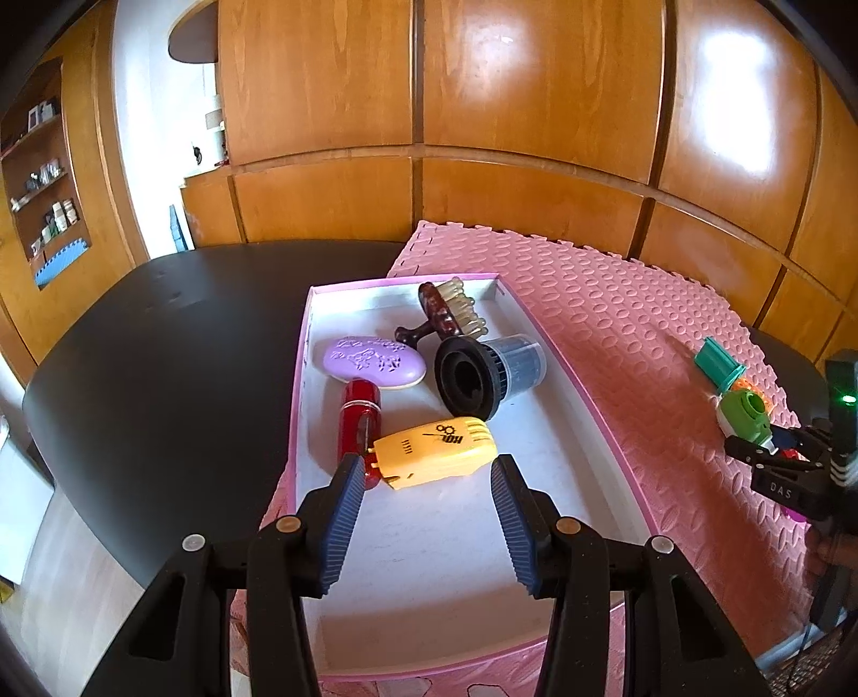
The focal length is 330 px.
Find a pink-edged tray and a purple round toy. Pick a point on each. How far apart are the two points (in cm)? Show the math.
Pink-edged tray: at (427, 596), depth: about 14.1 cm
Purple round toy: at (389, 364), depth: about 22.1 cm
Offset across the image: about 12.3 cm
Depth offset = 22.1 - 14.1 = 8.0 cm
Straight-line distance = sqrt(offset across the image^2 + depth offset^2) = sqrt(12.3^2 + 8.0^2) = 14.7 cm
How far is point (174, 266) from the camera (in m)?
0.532
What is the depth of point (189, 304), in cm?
40.5
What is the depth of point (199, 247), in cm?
62.5
